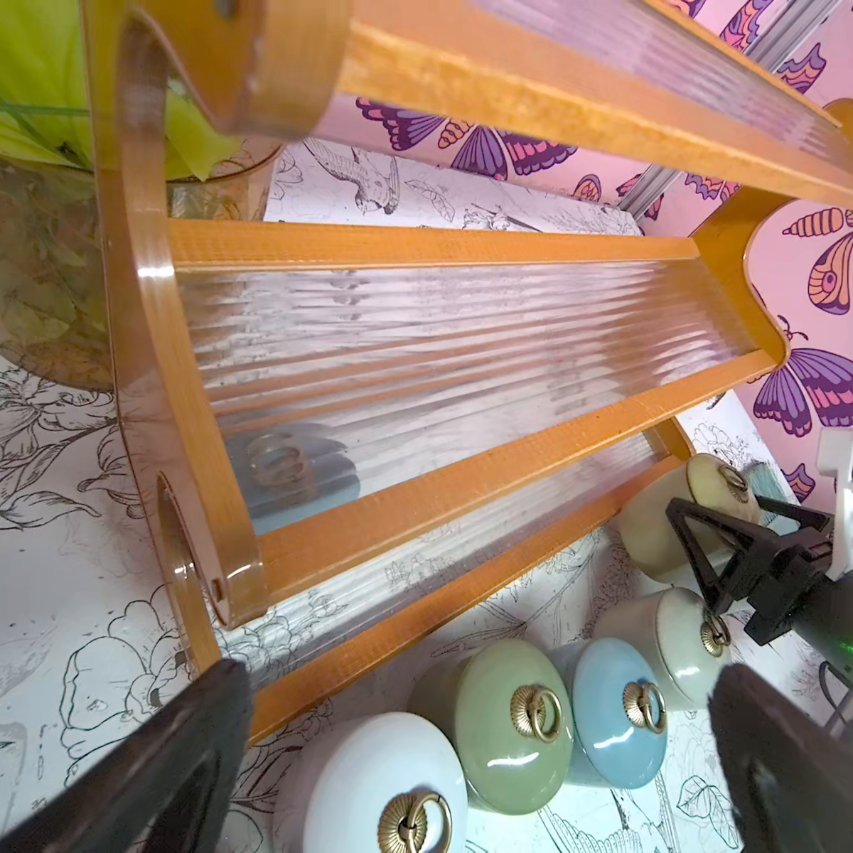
the white canister at 372,789 approach-axis distance ahead of gripper ... 5.3 centimeters.
TCP correction for the white canister at 372,789 ... 4.8 centimeters to the left, then 13.7 centimeters down.
